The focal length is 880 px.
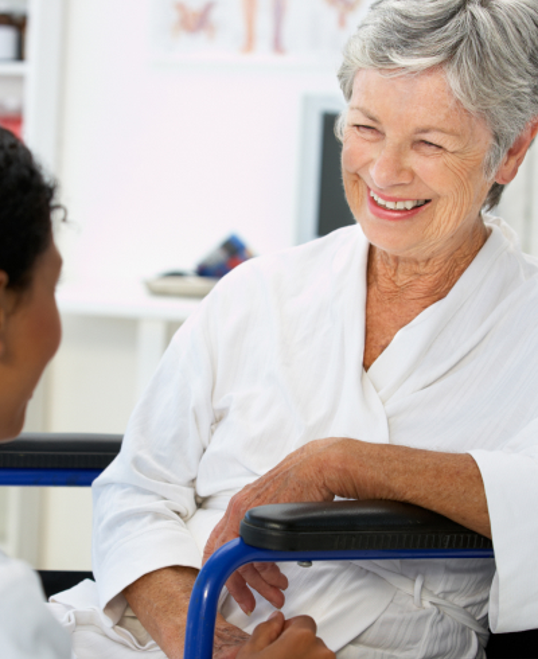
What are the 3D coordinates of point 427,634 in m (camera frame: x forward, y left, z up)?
(1.16, -0.21, -0.40)

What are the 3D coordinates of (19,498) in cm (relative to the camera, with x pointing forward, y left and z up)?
(305, 88, -59)

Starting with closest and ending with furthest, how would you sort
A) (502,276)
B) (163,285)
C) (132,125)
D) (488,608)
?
(488,608) → (502,276) → (163,285) → (132,125)

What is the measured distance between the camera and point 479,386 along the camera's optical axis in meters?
1.26

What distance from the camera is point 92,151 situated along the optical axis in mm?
3494

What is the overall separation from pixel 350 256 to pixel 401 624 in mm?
577

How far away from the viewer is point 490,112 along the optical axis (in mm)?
1256

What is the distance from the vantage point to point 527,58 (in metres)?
1.24

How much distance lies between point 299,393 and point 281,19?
2403 mm

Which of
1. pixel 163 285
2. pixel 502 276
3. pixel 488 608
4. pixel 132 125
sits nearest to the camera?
pixel 488 608

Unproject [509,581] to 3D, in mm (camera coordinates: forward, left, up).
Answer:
(1048, -286, -301)

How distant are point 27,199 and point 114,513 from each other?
0.71 meters

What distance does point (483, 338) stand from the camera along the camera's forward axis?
1.29 metres

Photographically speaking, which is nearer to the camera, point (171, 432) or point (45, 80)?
point (171, 432)

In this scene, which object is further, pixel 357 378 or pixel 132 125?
pixel 132 125

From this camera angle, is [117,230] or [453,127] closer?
[453,127]

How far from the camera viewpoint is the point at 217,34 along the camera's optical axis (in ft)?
11.1

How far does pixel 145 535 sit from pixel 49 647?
67 cm

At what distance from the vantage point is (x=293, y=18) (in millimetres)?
3348

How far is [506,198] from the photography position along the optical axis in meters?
2.61

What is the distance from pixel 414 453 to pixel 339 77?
2.09 feet

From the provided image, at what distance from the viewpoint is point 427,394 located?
4.11ft

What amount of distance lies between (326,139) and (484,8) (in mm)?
1809
